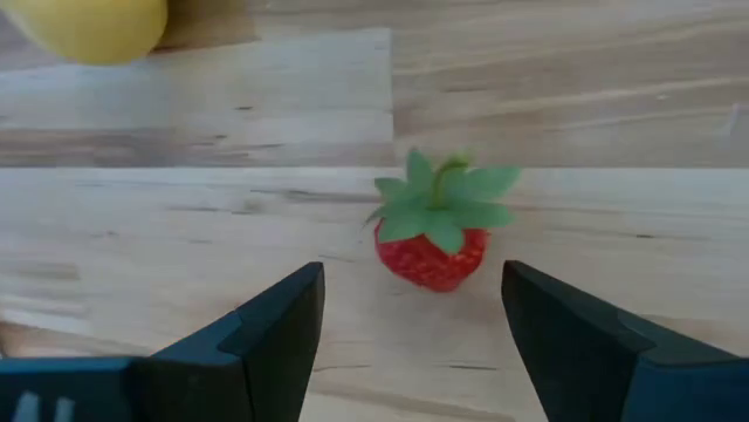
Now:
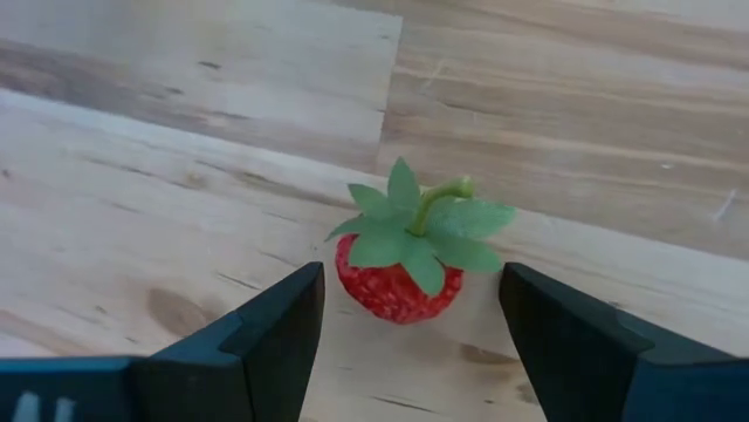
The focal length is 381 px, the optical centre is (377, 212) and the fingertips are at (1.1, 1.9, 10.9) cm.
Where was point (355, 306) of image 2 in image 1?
[399, 283]
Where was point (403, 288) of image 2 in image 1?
[432, 256]
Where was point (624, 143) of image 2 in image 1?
[616, 86]
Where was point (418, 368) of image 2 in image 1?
[470, 330]
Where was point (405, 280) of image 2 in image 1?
[431, 248]
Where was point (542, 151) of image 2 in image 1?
[540, 112]
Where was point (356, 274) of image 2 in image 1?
[392, 253]
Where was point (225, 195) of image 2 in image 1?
[277, 213]
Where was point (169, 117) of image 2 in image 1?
[219, 159]
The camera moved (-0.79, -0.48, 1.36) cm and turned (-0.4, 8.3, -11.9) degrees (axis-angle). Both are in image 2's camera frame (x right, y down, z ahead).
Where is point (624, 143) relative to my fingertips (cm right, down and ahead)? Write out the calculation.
In image 1: (616, 86)
Lens distortion: small
Corrected for the turn = (616, 86) rotated by (0.4, -8.3, 11.9) degrees = (565, 136)
Parallax in x = 565 - 624 = -59 px
Pixels from centre = 565 - 377 = 188 px
Depth = (focal length * move right - pixels from centre * move ahead) / parallax = (381 * (-0.79) - 188 * 1.36) / (-59) = (-300.99 - 255.68) / (-59) = -556.67 / (-59) = 9.4 cm
Right of the camera = (x - centre x) * depth / focal length = (624 - 377) * 9.4 / 381 = 6.1 cm
Down from the camera = (y - centre y) * depth / focal length = (143 - 212) * 9.4 / 381 = -1.7 cm
From the fingertips = (right, down, depth) - fingertips = (6.1, -1.7, 9.4) - (1.1, 1.9, 10.9) = (5.0, -3.6, -1.5) cm
Would the fingertips close on that exact spot? no
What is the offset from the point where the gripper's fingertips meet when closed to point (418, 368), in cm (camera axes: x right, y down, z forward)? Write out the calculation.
In image 1: (470, 330)
Lens distortion: small
Corrected for the turn = (470, 330) rotated by (0.4, -8.3, 11.9) degrees = (388, 335)
Parallax in y = 335 - 368 = -33 px
Pixels from centre = 335 - 212 = 123 px
Depth = (focal length * move down - pixels from centre * move ahead) / parallax = (381 * (-0.48) - 123 * 1.36) / (-33) = (-182.88 - 167.28) / (-33) = -350.16 / (-33) = 10.6 cm
Right of the camera = (x - centre x) * depth / focal length = (418 - 377) * 10.6 / 381 = 1.1 cm
Down from the camera = (y - centre y) * depth / focal length = (368 - 212) * 10.6 / 381 = 4.3 cm
From the fingertips = (right, down, depth) - fingertips = (1.1, 4.3, 10.6) - (1.1, 1.9, 10.9) = (0.0, 2.4, -0.3) cm
Would the fingertips close on that exact spot? no
